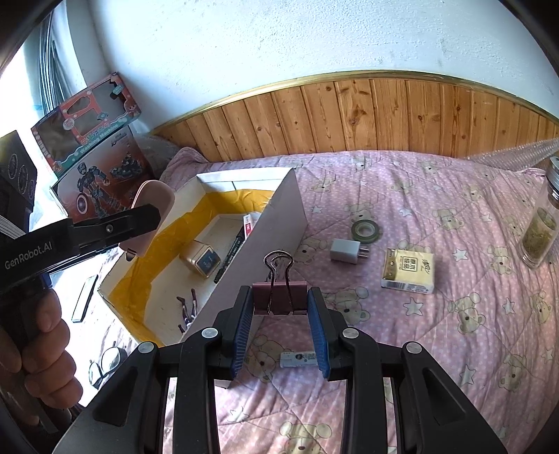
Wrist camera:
(1) If a flash went off at the camera, which object would its light reach first, the charger or the pink binder clip?
Solution: The pink binder clip
(2) Suppose a radar at the camera lens pinged once. Would the echo off the pink binder clip arrive after the echo off the charger?
Solution: No
